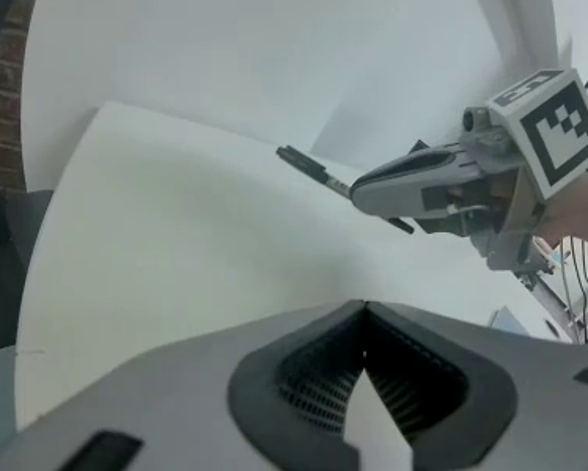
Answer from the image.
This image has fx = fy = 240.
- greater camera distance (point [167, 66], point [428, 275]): point [428, 275]
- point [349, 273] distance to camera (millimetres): 231
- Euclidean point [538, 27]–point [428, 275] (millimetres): 950
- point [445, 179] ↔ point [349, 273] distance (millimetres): 132
